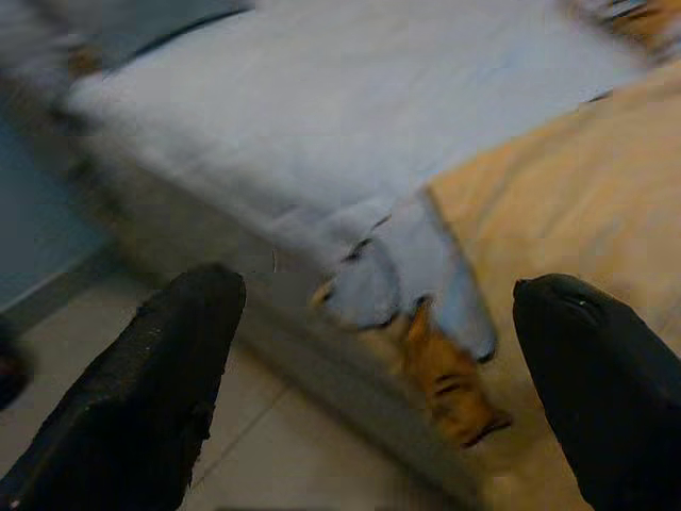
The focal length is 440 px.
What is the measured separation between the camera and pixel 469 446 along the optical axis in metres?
0.43

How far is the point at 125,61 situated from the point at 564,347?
1025 mm

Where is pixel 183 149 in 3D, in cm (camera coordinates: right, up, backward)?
(-24.5, 16.3, -64.8)

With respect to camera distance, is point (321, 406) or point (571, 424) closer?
point (571, 424)

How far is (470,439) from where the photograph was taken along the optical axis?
0.43 metres

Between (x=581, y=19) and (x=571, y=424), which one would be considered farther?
(x=581, y=19)

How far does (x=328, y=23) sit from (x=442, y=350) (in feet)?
2.41

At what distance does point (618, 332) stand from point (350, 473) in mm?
855

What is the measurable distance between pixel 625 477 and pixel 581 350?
0.79 inches

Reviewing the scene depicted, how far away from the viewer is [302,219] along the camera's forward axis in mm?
511

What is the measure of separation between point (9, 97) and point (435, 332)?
0.99 m

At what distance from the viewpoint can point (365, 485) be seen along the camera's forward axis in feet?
2.67

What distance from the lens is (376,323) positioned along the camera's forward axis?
44.9cm

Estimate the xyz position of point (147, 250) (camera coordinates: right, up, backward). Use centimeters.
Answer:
(-47.0, 1.9, -101.9)

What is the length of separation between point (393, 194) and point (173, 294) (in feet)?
1.29

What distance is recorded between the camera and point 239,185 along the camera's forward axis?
567 millimetres

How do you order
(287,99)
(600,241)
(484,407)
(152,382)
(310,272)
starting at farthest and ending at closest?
(287,99) → (310,272) → (484,407) → (600,241) → (152,382)

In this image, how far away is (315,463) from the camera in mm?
847

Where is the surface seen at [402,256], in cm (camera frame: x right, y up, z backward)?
(5.3, 0.3, -42.4)

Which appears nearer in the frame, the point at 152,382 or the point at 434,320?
the point at 152,382

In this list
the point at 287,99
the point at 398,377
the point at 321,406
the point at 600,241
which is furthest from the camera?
the point at 321,406

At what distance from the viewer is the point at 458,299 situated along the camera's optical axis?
39.1 centimetres

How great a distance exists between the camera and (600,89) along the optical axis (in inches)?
20.02
